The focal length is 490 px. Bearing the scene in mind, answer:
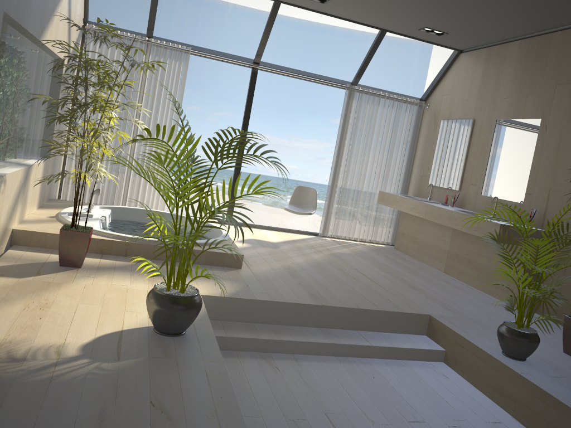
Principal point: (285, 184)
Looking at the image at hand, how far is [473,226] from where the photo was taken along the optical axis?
15.9ft

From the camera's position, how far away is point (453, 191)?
6096mm

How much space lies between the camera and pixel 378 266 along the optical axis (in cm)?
551

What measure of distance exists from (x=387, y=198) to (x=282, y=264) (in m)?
2.33

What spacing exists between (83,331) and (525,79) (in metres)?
4.84

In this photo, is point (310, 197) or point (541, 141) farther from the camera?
point (310, 197)

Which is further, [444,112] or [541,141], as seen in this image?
[444,112]

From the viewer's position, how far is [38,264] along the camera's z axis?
342 centimetres

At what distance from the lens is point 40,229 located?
3895mm

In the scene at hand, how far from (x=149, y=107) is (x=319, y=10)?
2.31 m

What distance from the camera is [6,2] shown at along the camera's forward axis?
2.75m

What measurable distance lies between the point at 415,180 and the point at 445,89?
4.27 feet

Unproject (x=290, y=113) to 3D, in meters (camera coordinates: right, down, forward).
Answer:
(0.18, -2.42, 16.80)

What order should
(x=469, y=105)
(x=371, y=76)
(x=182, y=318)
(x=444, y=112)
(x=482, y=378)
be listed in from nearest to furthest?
(x=182, y=318) → (x=482, y=378) → (x=469, y=105) → (x=444, y=112) → (x=371, y=76)

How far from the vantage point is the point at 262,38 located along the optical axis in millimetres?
6028

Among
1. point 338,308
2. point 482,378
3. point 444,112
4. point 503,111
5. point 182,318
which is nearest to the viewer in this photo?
point 182,318

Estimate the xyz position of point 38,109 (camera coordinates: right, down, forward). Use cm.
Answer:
(-212, -64, 424)

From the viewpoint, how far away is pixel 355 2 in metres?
5.23

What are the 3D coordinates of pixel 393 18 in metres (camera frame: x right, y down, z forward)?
(1.21, -1.86, 5.55)

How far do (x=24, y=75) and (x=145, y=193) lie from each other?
258 cm

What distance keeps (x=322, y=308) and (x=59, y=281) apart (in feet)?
5.96

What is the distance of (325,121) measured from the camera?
16.9m

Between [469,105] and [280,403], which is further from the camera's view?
[469,105]
